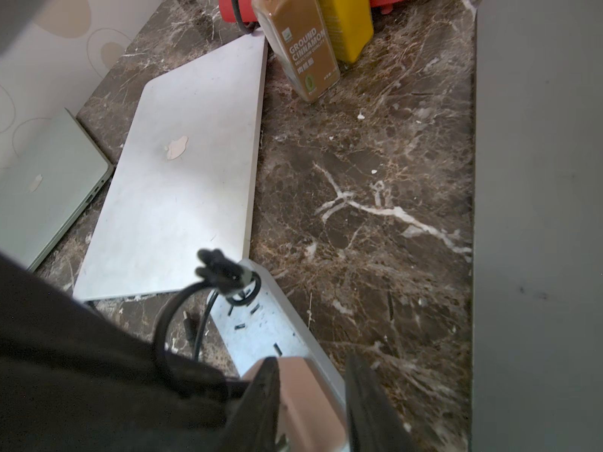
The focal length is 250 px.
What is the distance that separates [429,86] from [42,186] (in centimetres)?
54.7

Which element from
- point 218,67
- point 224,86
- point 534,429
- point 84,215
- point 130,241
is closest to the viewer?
point 534,429

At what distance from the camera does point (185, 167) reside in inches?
10.93

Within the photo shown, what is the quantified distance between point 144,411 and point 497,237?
0.169 meters

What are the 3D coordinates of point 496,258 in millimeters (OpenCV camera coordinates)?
(107, 17, 133)

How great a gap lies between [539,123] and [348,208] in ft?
0.422

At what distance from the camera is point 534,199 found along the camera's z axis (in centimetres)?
13.5

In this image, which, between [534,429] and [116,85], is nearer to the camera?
[534,429]

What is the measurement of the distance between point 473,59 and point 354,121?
10.3cm

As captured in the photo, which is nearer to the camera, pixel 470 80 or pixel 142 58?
pixel 470 80

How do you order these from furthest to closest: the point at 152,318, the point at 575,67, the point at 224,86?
1. the point at 224,86
2. the point at 152,318
3. the point at 575,67

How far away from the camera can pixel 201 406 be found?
0.253 ft

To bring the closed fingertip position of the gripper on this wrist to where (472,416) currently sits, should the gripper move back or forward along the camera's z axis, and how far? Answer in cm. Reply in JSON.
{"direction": "forward", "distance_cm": 2.0}

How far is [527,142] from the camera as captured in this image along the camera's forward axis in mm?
147

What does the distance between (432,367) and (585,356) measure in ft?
0.215

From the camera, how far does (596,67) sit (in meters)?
0.146

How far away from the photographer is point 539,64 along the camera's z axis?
0.528 feet

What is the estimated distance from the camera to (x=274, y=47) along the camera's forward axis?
0.225 meters

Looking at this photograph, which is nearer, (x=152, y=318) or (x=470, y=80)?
(x=470, y=80)

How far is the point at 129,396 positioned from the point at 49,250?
40.2 cm

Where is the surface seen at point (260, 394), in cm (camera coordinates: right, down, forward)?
(-1.1, 4.5, 7.4)

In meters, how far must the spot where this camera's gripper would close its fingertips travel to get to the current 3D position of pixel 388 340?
0.077

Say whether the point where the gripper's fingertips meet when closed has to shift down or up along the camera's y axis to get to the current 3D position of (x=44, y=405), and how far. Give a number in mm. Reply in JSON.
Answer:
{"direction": "up", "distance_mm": 17}

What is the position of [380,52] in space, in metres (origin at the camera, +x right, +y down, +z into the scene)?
(0.078, -0.158, 0.242)

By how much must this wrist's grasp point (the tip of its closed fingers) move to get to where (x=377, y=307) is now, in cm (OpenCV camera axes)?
(4.4, -0.1, 6.8)

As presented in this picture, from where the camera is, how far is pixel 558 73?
154mm

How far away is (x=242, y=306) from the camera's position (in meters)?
0.171
